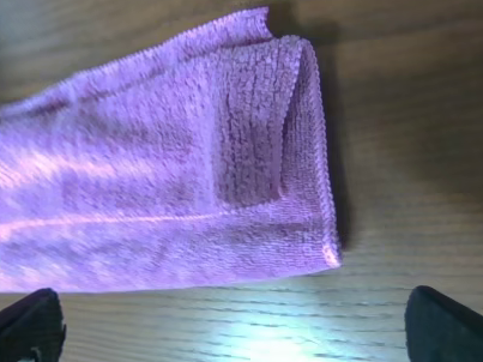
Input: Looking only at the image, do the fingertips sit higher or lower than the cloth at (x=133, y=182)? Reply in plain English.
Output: The fingertips are lower in the image.
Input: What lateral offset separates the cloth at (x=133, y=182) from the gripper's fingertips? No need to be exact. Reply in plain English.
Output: The arm's lateral step to align the jaws with the cloth is 5 centimeters left.
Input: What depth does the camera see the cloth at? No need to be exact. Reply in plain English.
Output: The distance between the lens and the cloth is 19 centimeters.
